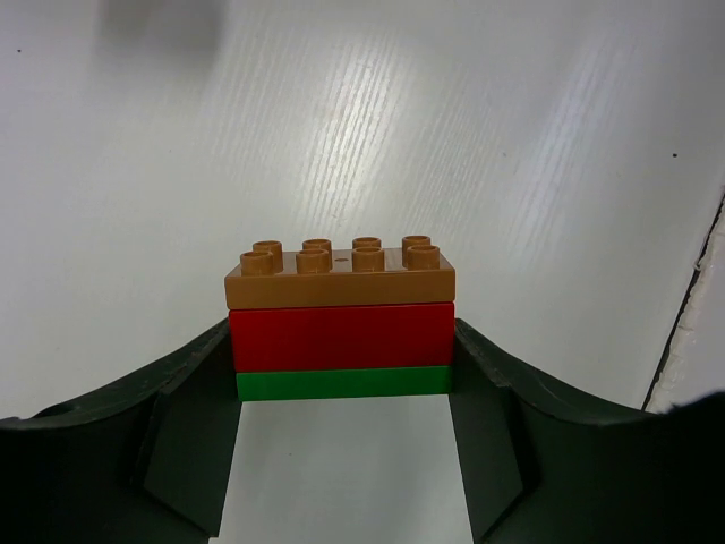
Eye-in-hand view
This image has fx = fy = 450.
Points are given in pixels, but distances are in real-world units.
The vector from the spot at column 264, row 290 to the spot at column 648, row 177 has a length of 23 centimetres.
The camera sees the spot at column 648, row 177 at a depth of 24 centimetres.
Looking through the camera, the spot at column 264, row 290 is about 12 centimetres away.
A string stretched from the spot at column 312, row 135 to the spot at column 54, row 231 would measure 15 centimetres.
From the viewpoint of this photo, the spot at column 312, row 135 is 24 centimetres away.
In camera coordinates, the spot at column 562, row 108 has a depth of 24 centimetres.
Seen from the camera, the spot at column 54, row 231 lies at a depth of 23 centimetres.
